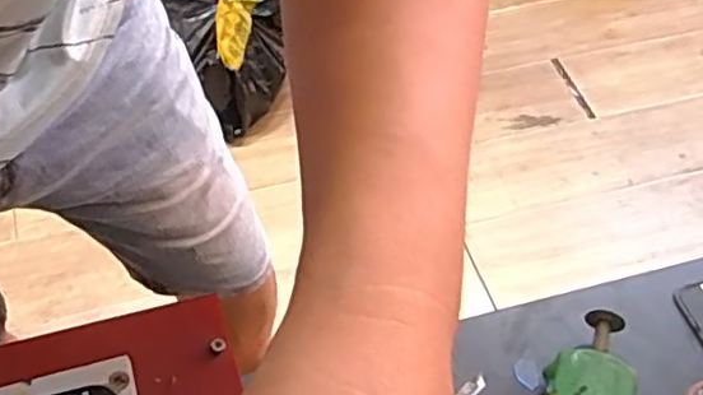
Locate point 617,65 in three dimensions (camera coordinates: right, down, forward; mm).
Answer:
(598, -296, 1760)

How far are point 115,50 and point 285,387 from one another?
40.3 centimetres

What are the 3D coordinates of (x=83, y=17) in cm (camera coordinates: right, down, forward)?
(-17.7, -11.8, 49.8)

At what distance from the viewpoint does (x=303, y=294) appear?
21.3 cm

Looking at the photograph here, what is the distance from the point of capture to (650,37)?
1.77 metres

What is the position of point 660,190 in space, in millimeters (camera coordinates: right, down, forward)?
(602, -12, 1513)

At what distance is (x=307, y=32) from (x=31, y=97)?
0.855 ft

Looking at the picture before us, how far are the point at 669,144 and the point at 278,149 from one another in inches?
30.97

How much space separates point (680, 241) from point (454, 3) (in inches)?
50.94

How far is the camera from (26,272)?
1335 millimetres

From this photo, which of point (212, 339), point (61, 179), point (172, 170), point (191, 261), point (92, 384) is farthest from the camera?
point (191, 261)

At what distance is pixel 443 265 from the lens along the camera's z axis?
0.23 meters

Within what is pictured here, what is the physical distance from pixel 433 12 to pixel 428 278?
99 mm

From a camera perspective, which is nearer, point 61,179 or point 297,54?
point 297,54

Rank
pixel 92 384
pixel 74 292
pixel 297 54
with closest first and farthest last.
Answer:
pixel 92 384 < pixel 297 54 < pixel 74 292

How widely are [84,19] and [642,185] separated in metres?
1.27

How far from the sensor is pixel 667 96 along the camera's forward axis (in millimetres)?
1693

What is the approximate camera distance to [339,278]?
8.25 inches

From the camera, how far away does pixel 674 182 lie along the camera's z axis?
1.52 metres

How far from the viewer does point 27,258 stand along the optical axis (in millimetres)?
1349

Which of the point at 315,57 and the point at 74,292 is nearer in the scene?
the point at 315,57

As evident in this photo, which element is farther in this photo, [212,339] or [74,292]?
[74,292]

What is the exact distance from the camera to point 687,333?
0.44 meters
